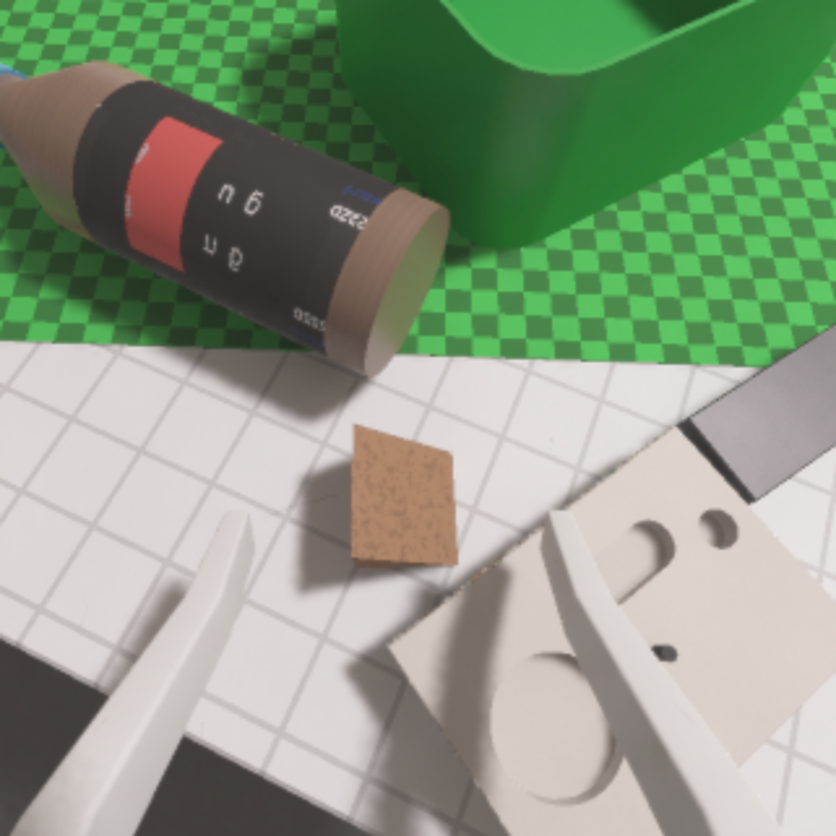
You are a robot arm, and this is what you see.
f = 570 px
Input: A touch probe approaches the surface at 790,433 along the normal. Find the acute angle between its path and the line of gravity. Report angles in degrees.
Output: about 0°
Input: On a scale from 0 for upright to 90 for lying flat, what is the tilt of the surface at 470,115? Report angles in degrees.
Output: about 0°
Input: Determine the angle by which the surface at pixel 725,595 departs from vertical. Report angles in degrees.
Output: about 90°
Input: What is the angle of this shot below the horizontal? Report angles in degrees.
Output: about 70°
